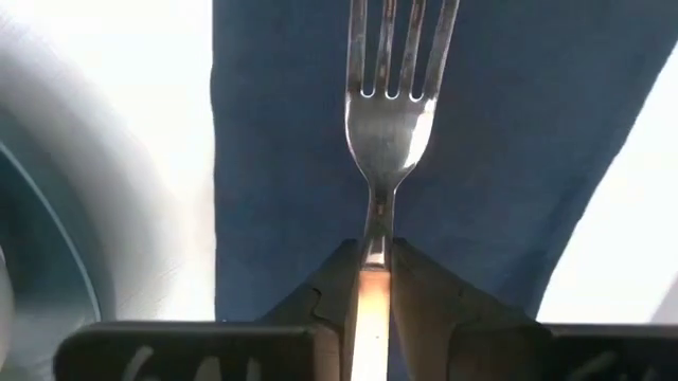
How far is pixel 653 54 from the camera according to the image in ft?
0.325

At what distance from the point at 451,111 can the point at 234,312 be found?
0.119m

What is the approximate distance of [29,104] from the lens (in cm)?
12.9

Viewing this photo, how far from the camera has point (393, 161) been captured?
104 millimetres

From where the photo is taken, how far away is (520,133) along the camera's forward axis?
0.105 metres

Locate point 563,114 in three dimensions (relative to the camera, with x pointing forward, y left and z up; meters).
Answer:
(0.103, -0.067, 0.023)

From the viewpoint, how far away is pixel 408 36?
0.310 feet

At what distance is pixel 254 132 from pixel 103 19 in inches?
2.50

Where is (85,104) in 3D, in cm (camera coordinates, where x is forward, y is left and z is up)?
(12.7, 9.4, 3.3)

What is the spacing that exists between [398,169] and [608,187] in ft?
0.248

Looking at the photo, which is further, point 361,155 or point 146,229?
point 146,229

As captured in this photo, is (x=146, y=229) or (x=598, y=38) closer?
(x=598, y=38)

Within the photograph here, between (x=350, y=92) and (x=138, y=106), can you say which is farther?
(x=138, y=106)

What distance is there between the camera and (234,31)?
107 mm

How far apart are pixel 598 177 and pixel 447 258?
5.7 centimetres

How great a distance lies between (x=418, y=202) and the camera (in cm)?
11.5

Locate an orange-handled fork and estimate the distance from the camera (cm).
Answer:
(391, 101), 10.0 cm

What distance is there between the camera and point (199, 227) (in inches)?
5.52
